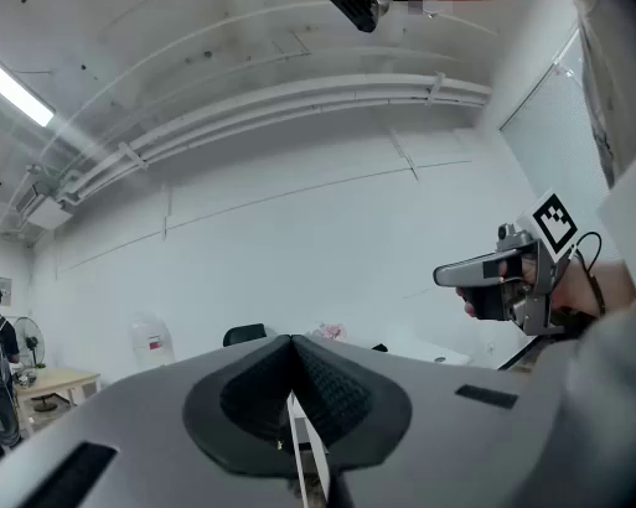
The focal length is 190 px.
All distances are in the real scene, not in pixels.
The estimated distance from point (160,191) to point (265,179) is 1.23 metres.
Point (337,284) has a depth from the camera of 1.41 metres.
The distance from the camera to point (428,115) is 1.88 metres.
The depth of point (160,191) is 1.54 metres.
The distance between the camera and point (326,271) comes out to 1.42 metres.
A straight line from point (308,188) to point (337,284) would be 0.84 metres long.
